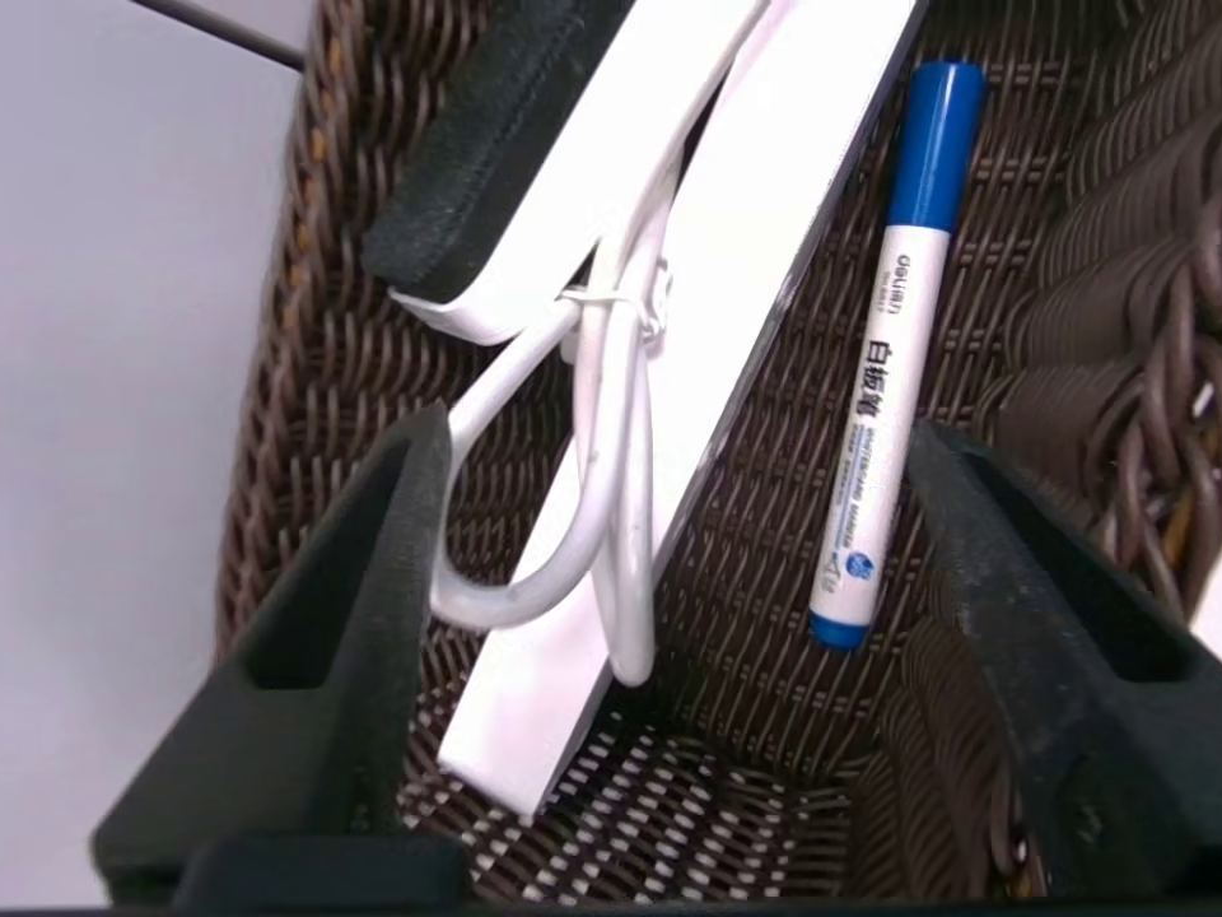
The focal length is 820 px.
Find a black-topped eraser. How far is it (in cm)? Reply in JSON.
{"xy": [525, 166], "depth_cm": 17.2}
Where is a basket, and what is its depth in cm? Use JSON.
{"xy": [1147, 254], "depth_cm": 13.0}
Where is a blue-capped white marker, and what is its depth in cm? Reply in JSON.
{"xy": [886, 422], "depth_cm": 21.7}
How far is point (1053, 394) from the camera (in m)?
0.16
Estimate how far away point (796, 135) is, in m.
0.17
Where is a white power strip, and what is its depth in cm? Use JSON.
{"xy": [754, 254], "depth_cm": 17.6}
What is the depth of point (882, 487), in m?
0.22
